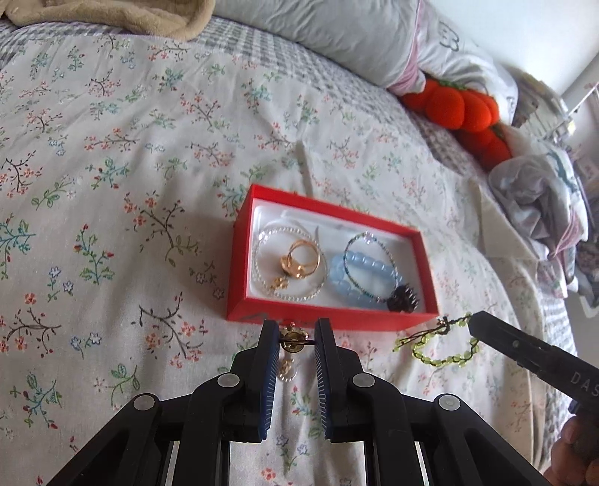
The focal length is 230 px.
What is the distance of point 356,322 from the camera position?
0.219m

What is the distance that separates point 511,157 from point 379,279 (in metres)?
0.762

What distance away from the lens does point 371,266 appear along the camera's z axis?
23.8 centimetres

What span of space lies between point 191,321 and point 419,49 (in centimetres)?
88.2

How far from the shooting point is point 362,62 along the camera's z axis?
55.9 centimetres

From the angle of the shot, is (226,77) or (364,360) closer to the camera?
(364,360)

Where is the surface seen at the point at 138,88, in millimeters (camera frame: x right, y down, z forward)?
(-230, -232, 286)

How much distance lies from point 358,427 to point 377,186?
0.400 metres

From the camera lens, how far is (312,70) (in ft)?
1.508

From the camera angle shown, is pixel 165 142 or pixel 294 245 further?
pixel 165 142

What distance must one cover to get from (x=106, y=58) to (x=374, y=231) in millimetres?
450

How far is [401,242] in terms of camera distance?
10.54 inches

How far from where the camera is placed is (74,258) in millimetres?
157

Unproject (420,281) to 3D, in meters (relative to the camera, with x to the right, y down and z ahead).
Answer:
(0.119, 0.029, 0.254)

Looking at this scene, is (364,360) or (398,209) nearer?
(364,360)

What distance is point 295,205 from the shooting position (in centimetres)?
22.6

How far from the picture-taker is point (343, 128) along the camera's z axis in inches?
15.95

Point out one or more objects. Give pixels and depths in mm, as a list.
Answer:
- dark charm (403, 299): 214 mm
- bed (112, 187): 199 mm
- red box (240, 262): 187 mm
